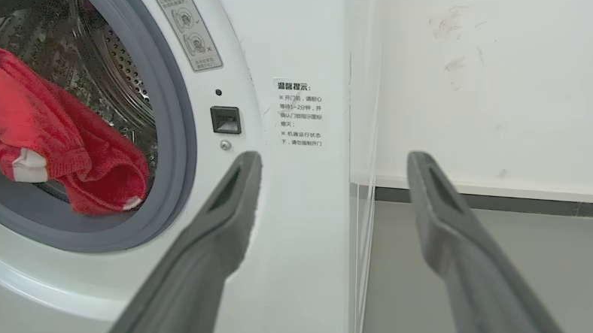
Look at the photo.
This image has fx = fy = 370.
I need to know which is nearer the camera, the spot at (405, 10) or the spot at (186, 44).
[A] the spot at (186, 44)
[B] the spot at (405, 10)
[A]
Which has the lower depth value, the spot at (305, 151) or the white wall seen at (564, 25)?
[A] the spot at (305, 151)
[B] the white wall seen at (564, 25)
[A]
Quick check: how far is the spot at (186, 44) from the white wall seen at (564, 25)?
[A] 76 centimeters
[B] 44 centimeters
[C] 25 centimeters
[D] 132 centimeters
[A]
